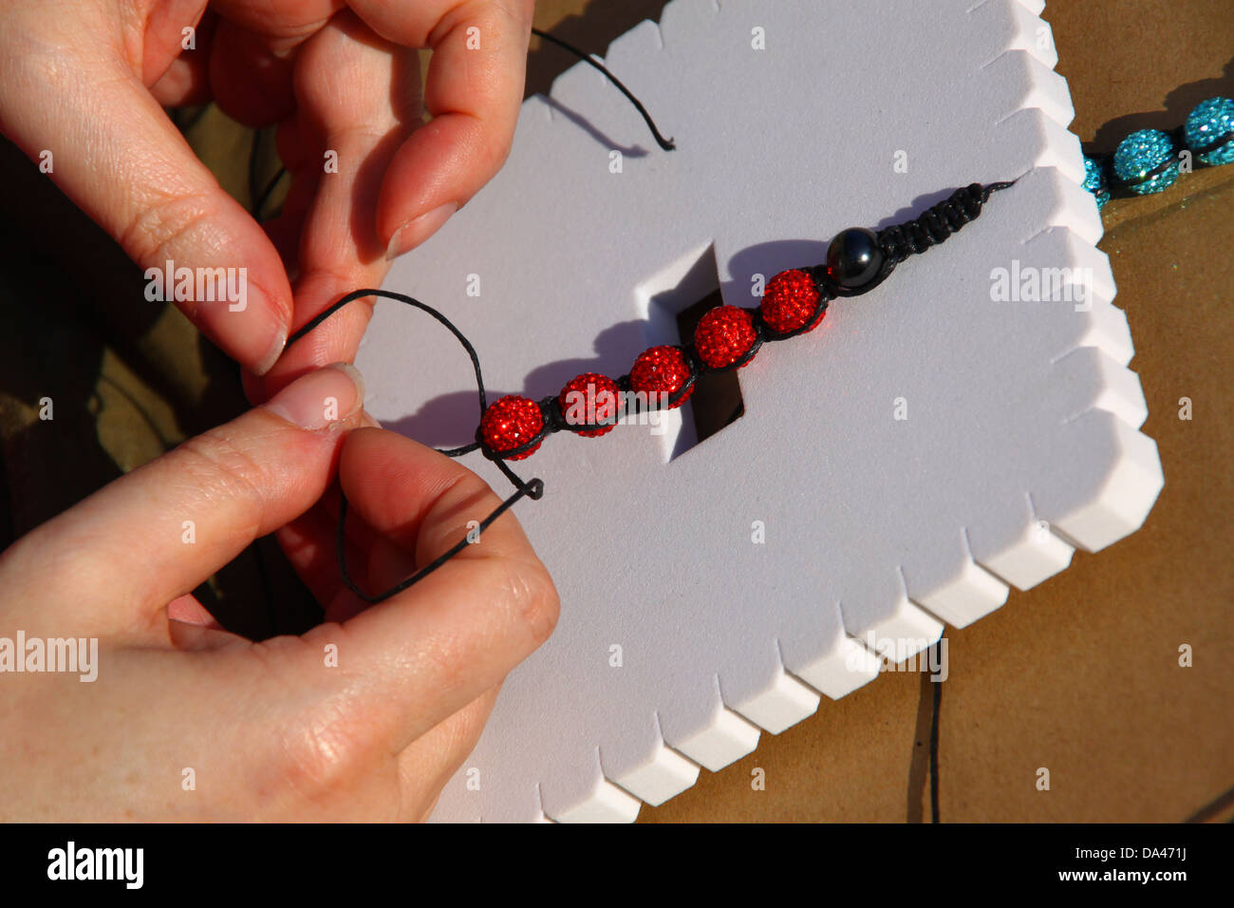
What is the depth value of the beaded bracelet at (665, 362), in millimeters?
190
